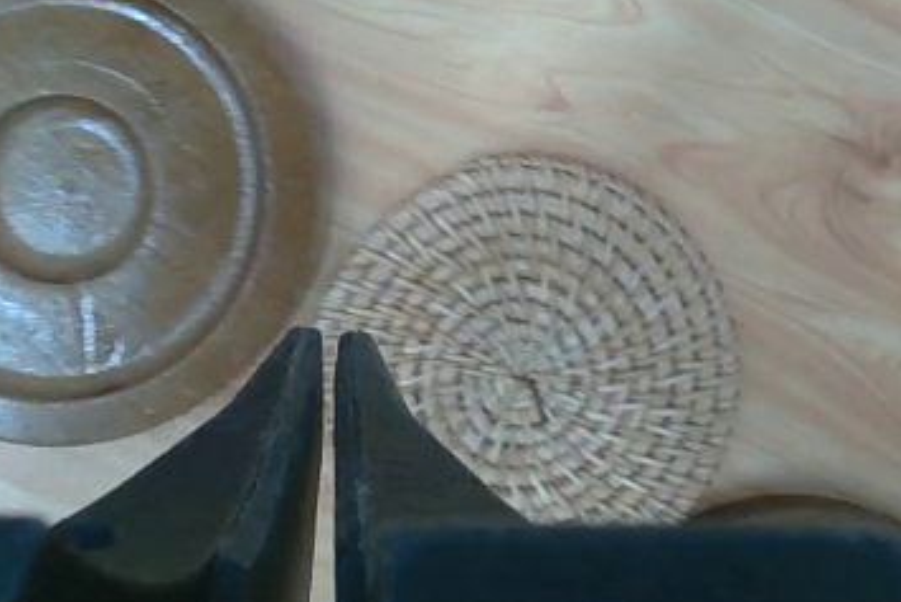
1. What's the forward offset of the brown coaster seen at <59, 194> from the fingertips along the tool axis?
6.2 cm
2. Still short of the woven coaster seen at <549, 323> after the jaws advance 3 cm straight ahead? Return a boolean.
true
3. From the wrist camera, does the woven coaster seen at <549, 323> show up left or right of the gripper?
right
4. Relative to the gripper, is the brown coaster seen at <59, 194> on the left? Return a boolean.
true
